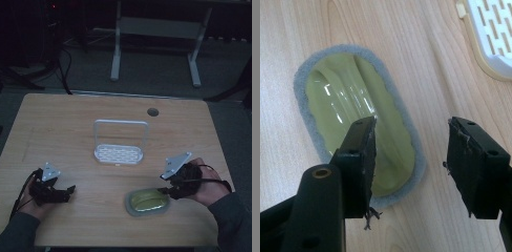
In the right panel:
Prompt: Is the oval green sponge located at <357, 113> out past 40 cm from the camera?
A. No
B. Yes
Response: A

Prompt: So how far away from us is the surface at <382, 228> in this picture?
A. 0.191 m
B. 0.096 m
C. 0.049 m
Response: A

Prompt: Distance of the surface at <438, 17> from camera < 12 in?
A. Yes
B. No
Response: A

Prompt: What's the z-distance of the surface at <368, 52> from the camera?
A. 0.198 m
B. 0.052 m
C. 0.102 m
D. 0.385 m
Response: A

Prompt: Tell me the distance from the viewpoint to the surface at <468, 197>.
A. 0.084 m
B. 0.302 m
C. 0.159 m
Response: A

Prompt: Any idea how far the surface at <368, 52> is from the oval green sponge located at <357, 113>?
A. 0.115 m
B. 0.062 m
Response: B

